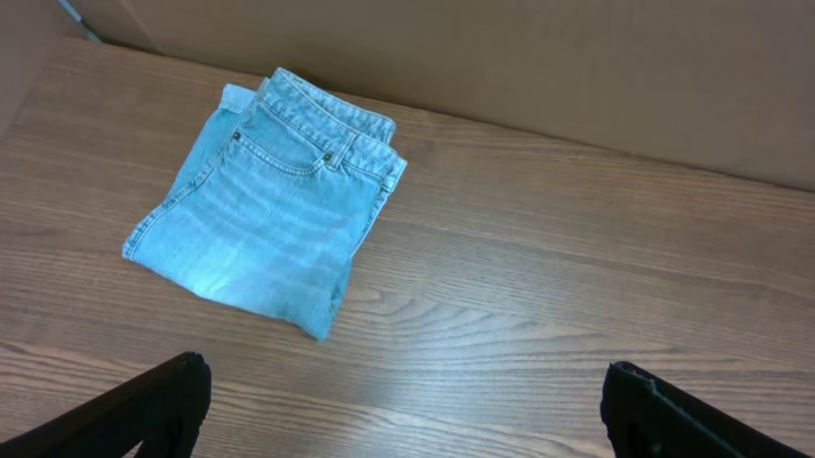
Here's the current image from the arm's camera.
the denim shorts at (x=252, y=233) side relative to gripper (left/right)	Left.
the denim shorts depth along approach from the jaw tips	13.1 inches.
